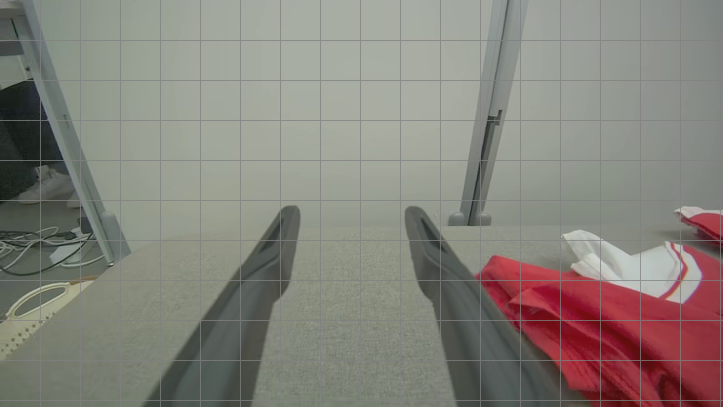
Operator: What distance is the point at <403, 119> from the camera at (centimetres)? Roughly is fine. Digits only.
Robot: 63
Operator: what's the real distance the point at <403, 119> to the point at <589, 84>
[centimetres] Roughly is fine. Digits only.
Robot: 41
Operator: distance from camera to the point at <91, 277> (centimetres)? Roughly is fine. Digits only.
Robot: 64
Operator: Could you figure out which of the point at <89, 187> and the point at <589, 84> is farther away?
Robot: point at <89, 187>
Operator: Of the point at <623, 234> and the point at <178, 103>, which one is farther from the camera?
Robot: point at <178, 103>
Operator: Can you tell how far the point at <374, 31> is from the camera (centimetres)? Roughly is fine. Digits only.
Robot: 55
